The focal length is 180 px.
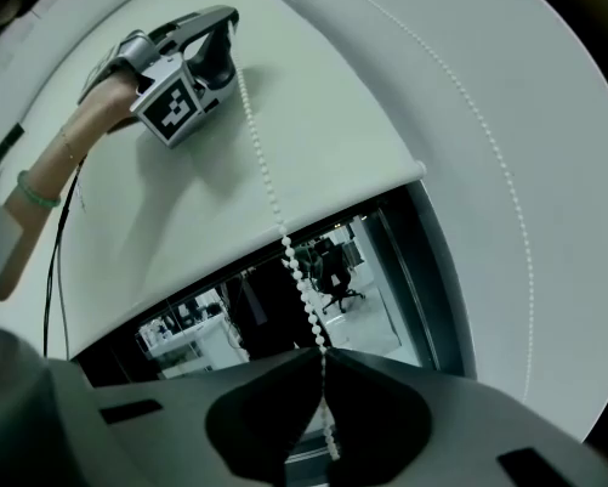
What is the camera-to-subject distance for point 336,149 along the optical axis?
24.2 centimetres

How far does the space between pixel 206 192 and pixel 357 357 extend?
0.29 m

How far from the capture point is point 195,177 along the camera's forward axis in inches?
10.95

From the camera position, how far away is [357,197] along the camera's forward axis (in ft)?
0.77

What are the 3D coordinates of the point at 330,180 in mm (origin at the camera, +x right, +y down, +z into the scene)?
(35, -85, 239)

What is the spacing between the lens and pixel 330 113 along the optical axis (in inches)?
9.87

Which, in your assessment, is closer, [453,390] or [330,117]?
[453,390]

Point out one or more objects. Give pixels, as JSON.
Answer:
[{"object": "uncovered glass", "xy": [333, 270]}]

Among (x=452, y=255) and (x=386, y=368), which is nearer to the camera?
(x=386, y=368)

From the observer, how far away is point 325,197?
23.8 centimetres

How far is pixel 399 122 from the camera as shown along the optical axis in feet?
0.74

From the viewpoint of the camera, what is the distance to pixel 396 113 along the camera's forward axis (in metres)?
0.22

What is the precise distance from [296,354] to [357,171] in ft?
0.74

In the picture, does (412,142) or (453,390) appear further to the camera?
(412,142)

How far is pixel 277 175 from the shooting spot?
0.25 meters

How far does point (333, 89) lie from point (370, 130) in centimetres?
10.5

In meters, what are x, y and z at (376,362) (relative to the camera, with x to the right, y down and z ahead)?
(0.034, 0.057, 0.073)

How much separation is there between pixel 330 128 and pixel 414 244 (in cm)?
24.1
